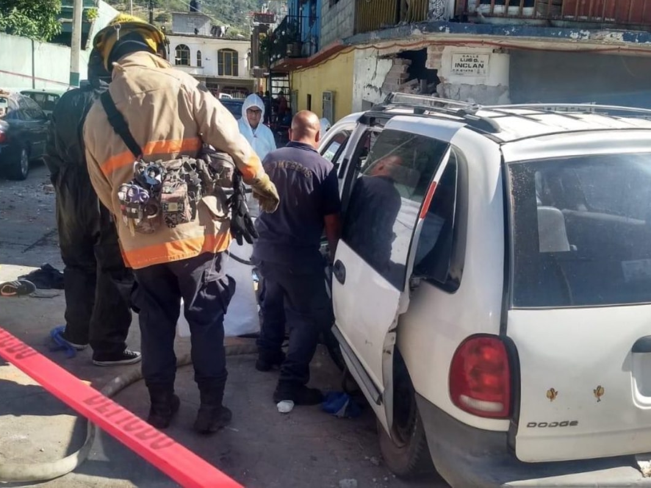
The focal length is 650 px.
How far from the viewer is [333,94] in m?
15.3

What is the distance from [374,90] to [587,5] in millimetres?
3706

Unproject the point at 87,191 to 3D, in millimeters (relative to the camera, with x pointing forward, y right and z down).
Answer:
(3823, -1391, -305)

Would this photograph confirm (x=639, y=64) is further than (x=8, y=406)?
Yes

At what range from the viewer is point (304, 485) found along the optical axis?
2981 millimetres

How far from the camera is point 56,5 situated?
922 inches

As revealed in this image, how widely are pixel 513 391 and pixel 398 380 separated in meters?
0.75

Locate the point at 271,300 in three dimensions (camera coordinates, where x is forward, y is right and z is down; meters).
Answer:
(4.00, -0.33, 0.35)

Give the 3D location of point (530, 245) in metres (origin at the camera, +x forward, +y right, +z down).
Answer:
(2.22, 0.71, 0.01)

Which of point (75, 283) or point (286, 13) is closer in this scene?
point (75, 283)

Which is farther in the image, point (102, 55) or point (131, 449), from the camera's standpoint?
point (102, 55)

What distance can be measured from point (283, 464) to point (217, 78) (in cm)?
5567

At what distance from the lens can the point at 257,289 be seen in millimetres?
5050

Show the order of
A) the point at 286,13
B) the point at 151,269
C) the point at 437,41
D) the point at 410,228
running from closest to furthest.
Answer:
the point at 410,228 < the point at 151,269 < the point at 437,41 < the point at 286,13

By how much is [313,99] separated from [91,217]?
52.2ft

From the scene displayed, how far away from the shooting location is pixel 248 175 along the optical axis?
10.4 feet

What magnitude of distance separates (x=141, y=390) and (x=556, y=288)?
102 inches

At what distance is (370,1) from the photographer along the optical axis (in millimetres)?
11736

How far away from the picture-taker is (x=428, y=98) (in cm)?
356

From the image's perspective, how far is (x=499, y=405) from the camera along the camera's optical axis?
2165 millimetres

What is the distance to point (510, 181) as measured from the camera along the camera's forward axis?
228 centimetres

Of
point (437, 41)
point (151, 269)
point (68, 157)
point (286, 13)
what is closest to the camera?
point (151, 269)

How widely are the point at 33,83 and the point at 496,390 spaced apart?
81.4ft
